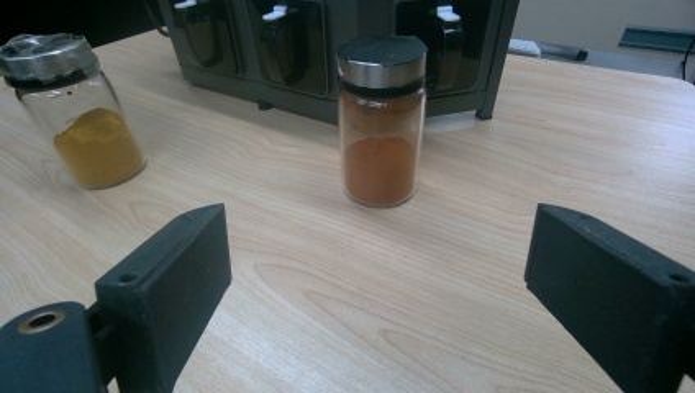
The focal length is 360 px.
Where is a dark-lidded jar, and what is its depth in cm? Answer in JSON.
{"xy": [381, 123], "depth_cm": 22.8}
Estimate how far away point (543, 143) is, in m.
0.34
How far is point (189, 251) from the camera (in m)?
0.07
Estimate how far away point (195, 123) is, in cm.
38.2
